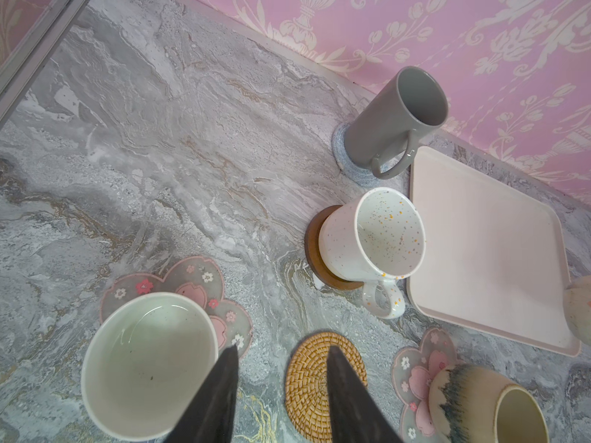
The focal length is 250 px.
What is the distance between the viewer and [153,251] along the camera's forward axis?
26.6cm

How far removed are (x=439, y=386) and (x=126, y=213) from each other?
41.6 cm

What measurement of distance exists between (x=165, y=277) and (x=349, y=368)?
0.241 meters

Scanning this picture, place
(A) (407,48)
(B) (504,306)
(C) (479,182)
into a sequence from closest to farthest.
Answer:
(A) (407,48) < (B) (504,306) < (C) (479,182)

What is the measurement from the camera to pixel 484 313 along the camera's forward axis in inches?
16.61

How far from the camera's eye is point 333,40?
407mm

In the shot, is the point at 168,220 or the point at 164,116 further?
the point at 164,116

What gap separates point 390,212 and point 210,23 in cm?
36.4

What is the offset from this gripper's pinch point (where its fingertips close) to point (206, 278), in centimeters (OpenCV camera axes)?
(-9.5, 1.0, 18.2)

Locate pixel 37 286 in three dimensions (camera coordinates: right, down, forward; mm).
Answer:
(-243, 57, 223)

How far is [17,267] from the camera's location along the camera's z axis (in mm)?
220

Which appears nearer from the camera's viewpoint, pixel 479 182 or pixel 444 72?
pixel 444 72

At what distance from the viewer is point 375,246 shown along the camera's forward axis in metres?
0.340

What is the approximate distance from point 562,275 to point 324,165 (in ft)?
1.732

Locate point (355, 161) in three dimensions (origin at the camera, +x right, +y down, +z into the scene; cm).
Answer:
(9.0, -8.7, 38.6)

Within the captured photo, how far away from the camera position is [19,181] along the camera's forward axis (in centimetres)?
23.5

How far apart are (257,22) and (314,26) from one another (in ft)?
0.308

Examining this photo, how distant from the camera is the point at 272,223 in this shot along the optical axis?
12.81 inches

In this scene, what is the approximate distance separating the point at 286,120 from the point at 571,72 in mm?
430

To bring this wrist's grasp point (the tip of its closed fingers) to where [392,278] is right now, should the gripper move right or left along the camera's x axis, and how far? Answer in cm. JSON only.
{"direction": "right", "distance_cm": 9.9}

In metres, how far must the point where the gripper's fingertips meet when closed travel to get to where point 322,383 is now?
0.242

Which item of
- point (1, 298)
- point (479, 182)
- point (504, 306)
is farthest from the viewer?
point (479, 182)

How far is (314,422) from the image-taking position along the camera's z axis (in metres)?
0.283

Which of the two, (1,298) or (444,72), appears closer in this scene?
(1,298)

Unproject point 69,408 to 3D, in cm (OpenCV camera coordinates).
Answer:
(-20.0, 15.5, 21.3)

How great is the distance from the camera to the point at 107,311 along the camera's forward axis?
238 millimetres

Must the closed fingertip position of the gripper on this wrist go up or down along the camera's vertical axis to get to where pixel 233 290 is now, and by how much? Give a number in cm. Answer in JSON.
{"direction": "down", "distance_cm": 2.6}
